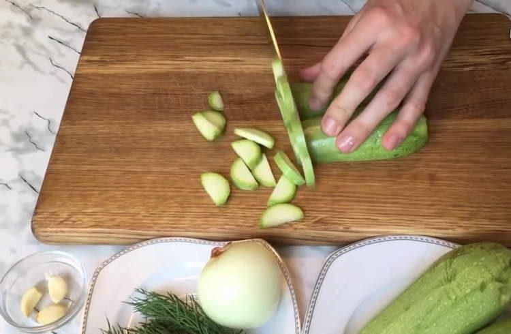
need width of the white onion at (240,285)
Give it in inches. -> 3
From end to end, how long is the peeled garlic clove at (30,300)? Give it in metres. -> 0.03
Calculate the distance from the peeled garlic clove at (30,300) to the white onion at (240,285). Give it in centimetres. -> 22
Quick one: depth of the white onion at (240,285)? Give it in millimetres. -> 779
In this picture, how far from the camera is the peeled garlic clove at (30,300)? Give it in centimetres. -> 86
